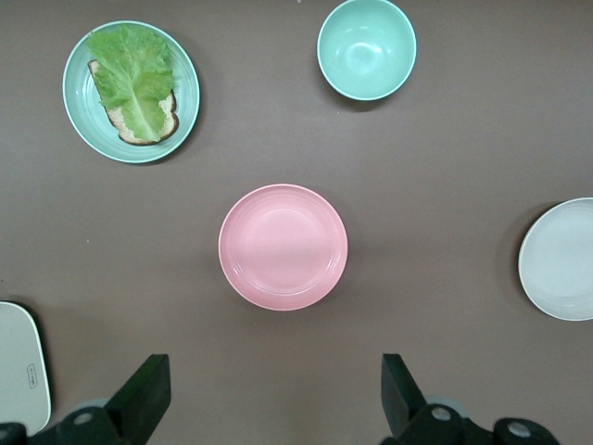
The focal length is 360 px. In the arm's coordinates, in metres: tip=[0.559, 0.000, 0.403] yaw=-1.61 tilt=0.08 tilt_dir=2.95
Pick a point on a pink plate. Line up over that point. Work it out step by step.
Pink plate: at (283, 246)
Spot straight below the gripper: (296, 222)
Offset right in the image ≈ -0.021 m
Offset up in the image ≈ -0.038 m
Image right, in the arm's axes = (cos(yaw), sin(yaw)) = (cos(-1.61), sin(-1.61)) = (-0.039, -0.999)
Image up, in the arm's axes = (-sin(yaw), cos(yaw)) = (0.999, -0.039)
Move = offset right × image right + offset up × image up = -0.021 × (-0.039, -0.999) + (-0.038) × (0.999, -0.039) = (-0.037, 0.022) m
Target = tip + move = (0.559, 0.000) + (-0.037, 0.022) = (0.522, 0.022) m
Length of the move = √((-0.037)² + 0.022²) = 0.043 m
Lined up before moving (within 0.02 m)? 0.043 ≥ 0.02, so no
